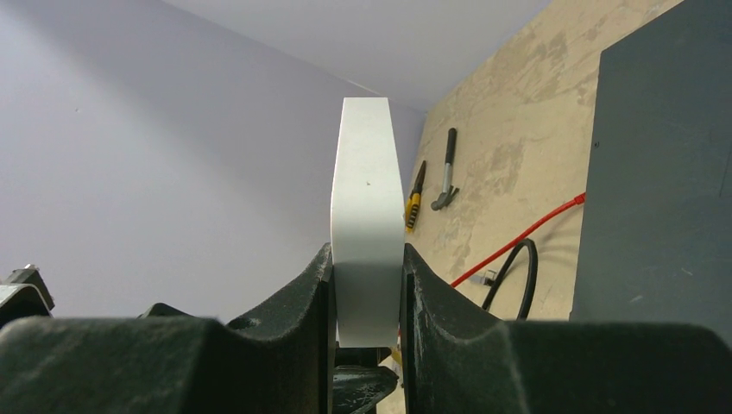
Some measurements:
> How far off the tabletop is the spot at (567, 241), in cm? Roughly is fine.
approx. 0 cm
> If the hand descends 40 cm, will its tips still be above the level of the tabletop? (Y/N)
N
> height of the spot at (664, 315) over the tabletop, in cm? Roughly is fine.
approx. 4 cm
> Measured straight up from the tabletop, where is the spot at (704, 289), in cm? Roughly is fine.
approx. 4 cm
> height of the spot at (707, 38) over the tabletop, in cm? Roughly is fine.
approx. 4 cm
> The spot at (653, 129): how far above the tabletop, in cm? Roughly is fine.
approx. 4 cm
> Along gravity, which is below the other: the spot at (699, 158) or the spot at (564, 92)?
the spot at (564, 92)
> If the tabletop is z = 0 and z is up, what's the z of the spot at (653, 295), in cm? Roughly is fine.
approx. 4 cm
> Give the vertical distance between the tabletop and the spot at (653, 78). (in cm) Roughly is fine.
approx. 4 cm
